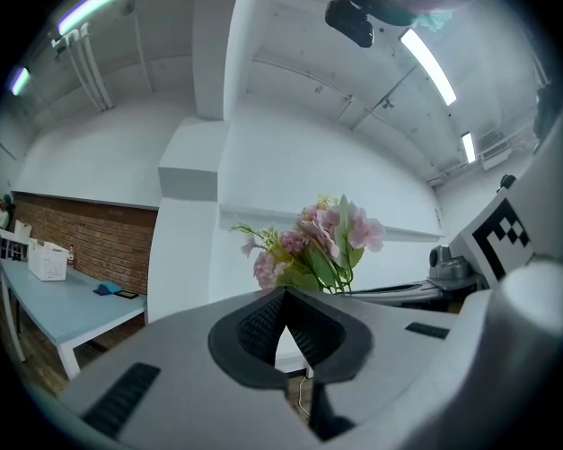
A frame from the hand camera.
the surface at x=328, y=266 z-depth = 11.7 centimetres
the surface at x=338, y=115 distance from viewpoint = 153.0 centimetres
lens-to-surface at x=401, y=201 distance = 165.5 centimetres
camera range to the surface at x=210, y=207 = 83.0 centimetres
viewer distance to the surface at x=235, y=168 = 97.0 centimetres
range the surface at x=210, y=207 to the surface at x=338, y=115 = 206.9 centimetres
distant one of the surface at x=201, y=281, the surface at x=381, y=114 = the surface at x=381, y=114
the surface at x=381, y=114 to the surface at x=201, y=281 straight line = 272.9 centimetres
